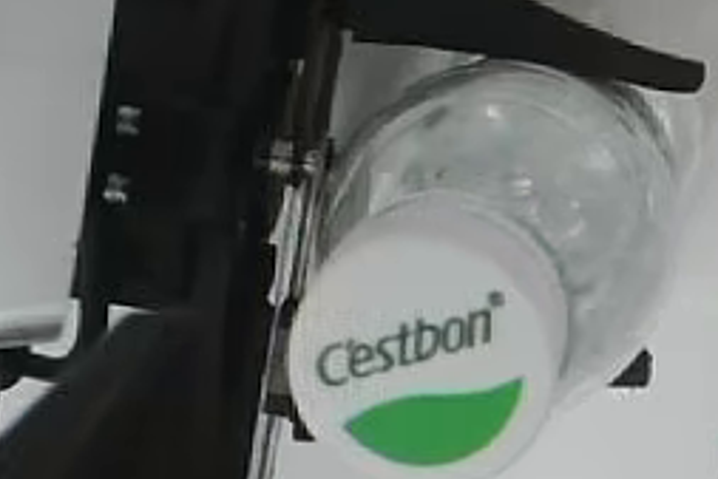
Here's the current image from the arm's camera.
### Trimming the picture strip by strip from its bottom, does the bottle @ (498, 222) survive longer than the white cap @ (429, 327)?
Yes.

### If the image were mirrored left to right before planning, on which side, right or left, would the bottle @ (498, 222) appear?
Left.

